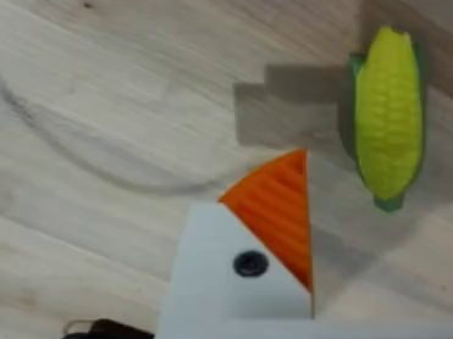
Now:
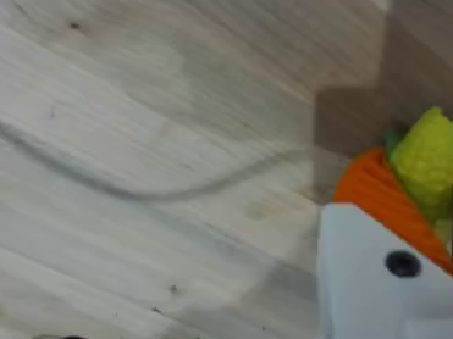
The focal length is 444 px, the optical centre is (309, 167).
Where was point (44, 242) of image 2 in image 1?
[70, 217]
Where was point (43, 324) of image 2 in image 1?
[74, 309]
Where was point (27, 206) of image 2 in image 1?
[54, 182]
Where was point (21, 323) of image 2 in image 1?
[54, 309]
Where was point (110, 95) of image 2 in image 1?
[119, 65]
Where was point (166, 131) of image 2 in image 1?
[168, 92]
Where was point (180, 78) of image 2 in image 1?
[175, 41]
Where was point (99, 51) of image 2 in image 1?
[108, 26]
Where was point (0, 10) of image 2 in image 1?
[27, 0]
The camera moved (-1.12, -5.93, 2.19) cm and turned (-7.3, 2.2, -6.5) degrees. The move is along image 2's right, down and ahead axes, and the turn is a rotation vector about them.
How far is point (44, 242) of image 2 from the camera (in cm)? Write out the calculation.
Match in image 1: (70, 217)
Lens distortion: small
With the camera's turn undone = (70, 217) rotated by (7.3, -2.2, 6.5) degrees = (47, 132)
Parallax in y = 132 - 242 = -110 px
Pixels from centre = 132 - 167 = -35 px
Depth = (focal length * move down - pixels from centre * move ahead) / parallax = (444 * (-5.93) - (-35) * 2.19) / (-110) = (-2632.92 - (-76.65)) / (-110) = -2556.27 / (-110) = 23.2 cm
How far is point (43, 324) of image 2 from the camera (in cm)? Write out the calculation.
Match in image 1: (74, 309)
Lens distortion: small
With the camera's turn undone = (74, 309) rotated by (7.3, -2.2, 6.5) degrees = (47, 223)
Parallax in y = 223 - 324 = -101 px
Pixels from centre = 223 - 167 = 56 px
Depth = (focal length * move down - pixels from centre * move ahead) / parallax = (444 * (-5.93) - 56 * 2.19) / (-101) = (-2632.92 - 122.64) / (-101) = -2755.56 / (-101) = 27.3 cm
